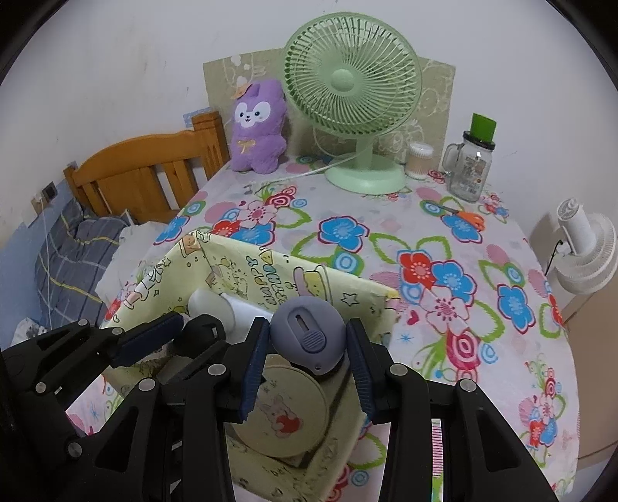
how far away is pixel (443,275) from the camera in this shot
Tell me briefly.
Roughly 283 millimetres.
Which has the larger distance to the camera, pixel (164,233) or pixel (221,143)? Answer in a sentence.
It's pixel (221,143).
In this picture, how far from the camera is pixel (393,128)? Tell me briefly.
About 309 millimetres from the camera.
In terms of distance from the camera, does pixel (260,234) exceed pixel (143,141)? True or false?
false
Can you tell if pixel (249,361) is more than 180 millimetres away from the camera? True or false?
false
